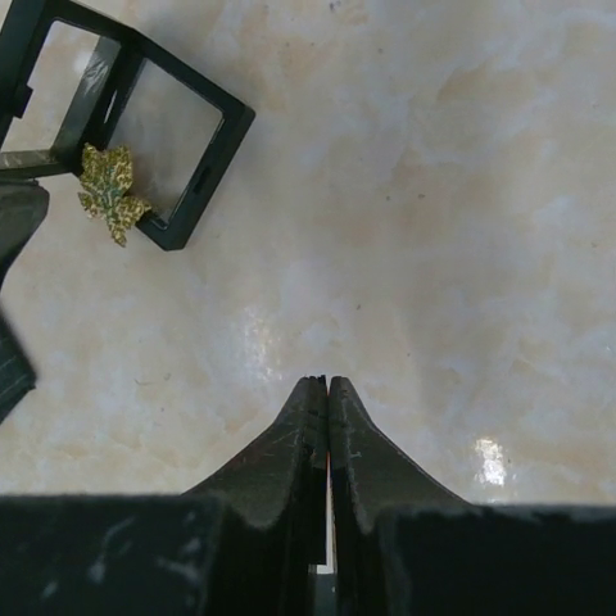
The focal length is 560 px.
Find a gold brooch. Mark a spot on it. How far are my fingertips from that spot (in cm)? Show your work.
Where the fingertips would meet: pixel (327, 388), depth ≈ 14.9 cm
Gold brooch: pixel (108, 204), depth ≈ 24.1 cm
Forward = object depth − fingertip depth = 24.1 − 14.9 = 9.2 cm
Right of the fingertips ≈ -9.8 cm
Down from the fingertips ≈ -6.7 cm
Total distance = √(forward² + right² + down²) = √(9.2² + (-9.8)² + (-6.7)²) = 15.0 cm
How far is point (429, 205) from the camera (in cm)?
20.3
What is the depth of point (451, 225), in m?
0.20
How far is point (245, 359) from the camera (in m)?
0.24
